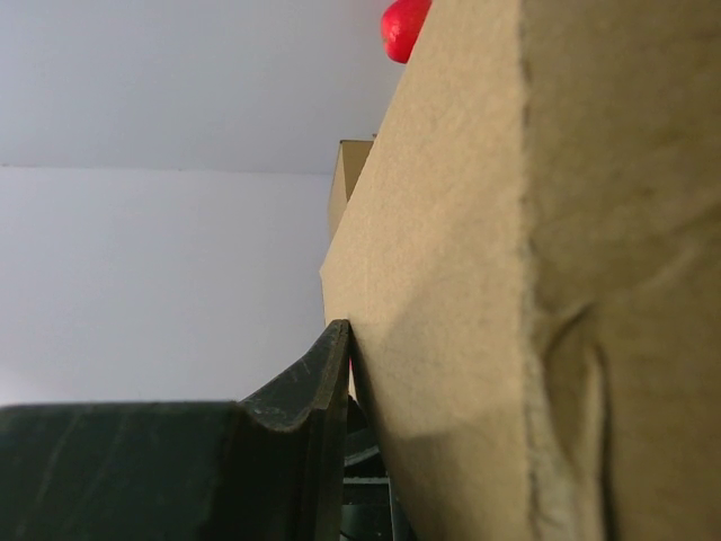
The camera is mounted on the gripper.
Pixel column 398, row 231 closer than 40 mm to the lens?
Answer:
no
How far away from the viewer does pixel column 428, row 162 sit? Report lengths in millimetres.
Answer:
80 mm.
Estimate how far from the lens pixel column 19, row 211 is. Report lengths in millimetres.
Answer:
Roughly 755 mm.
